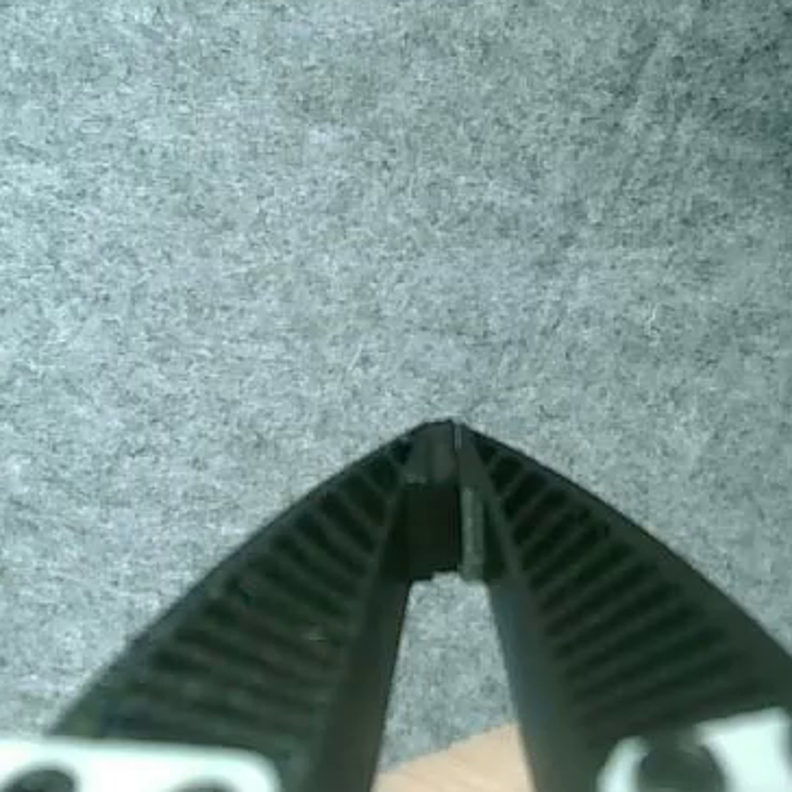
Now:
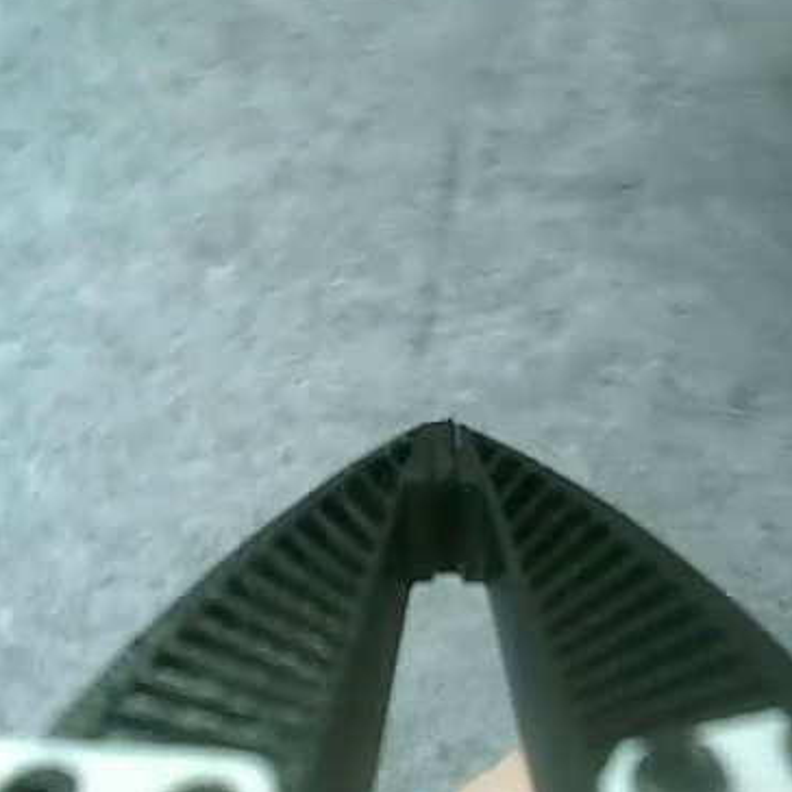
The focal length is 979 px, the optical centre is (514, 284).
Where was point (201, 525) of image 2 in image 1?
[258, 414]
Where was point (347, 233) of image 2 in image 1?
[490, 125]
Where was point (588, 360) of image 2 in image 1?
[733, 325]
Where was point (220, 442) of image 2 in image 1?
[296, 330]
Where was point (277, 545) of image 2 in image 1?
on the gripper
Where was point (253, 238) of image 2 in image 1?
[376, 106]
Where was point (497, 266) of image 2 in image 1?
[657, 200]
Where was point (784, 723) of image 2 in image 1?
on the gripper
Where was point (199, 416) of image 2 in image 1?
[275, 297]
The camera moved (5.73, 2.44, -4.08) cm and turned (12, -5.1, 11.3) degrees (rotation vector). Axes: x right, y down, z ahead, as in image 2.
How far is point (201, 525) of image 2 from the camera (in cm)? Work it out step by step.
Match in image 1: (258, 414)
Lens distortion: small
Corrected for the turn = (258, 414) rotated by (-12, 5.1, -11.3) degrees = (389, 668)
Shift in x = 389 − 201 = 188 px
Pixels from centre = 389 − 514 = -125 px
Depth = (focal length × move right − pixels from centre × move ahead) ÷ shift = (979 × 5.73 − (-125) × (-4.08)) ÷ 188 = (5609.67 − 510) ÷ 188 = 5099.67 ÷ 188 = 27.1 cm
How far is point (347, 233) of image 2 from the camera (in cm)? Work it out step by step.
Match in image 1: (490, 125)
Lens distortion: small
Corrected for the turn = (490, 125) rotated by (-12, 5.1, -11.3) degrees = (566, 329)
Shift in x = 566 − 347 = 219 px
Pixels from centre = 566 − 514 = 52 px
Depth = (focal length × move right − pixels from centre × move ahead) ÷ shift = (979 × 5.73 − 52 × (-4.08)) ÷ 219 = (5609.67 − (-212.16)) ÷ 219 = 5821.83 ÷ 219 = 26.6 cm
